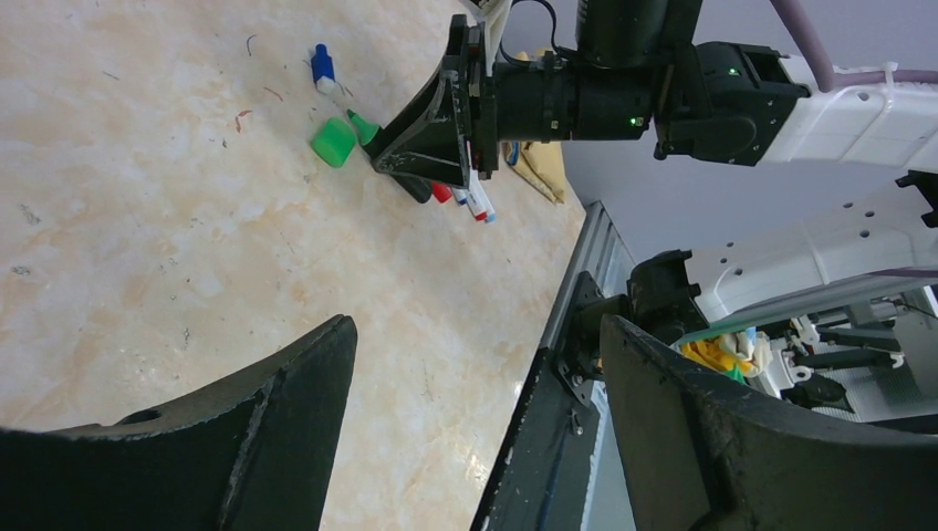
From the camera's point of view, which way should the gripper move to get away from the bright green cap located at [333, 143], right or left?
right
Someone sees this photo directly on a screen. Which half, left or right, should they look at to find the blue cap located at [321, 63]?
left
